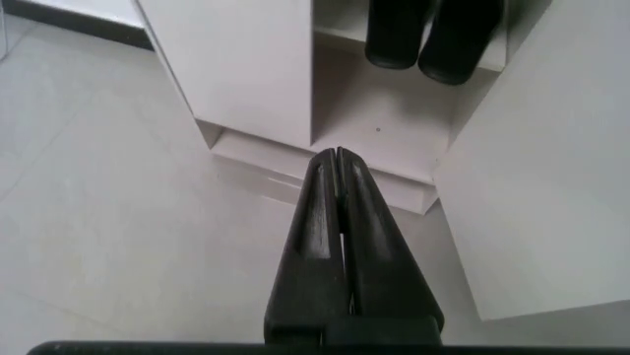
- Depth of the point at x=593, y=96 from the viewer? I need it in cm.
- About 30.3 centimetres.
- distance camera the point at x=222, y=256
I need it in cm.
- About 76.2 centimetres.
- Estimate how far from the lens the point at x=460, y=308 is. I need it in cm.
- About 71.7 centimetres.
